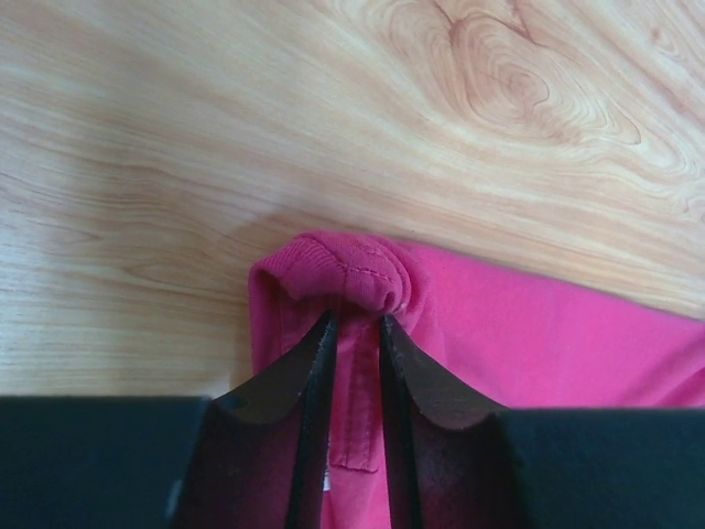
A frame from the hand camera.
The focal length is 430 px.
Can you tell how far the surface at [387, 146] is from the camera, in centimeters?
It's 15.3 centimeters away.
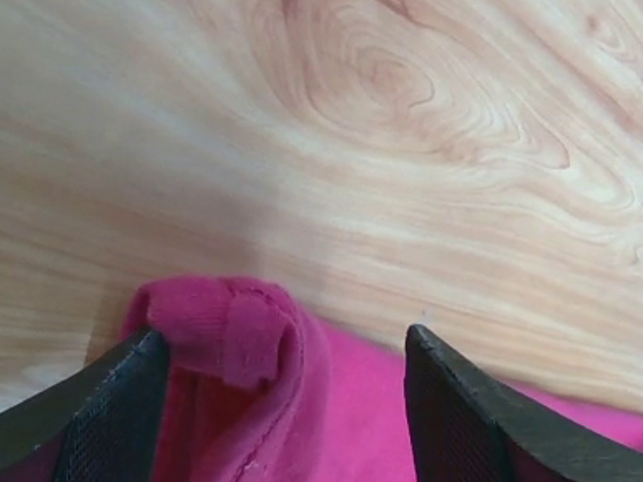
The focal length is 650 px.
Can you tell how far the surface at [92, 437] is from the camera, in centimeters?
It's 9.1 centimeters away.
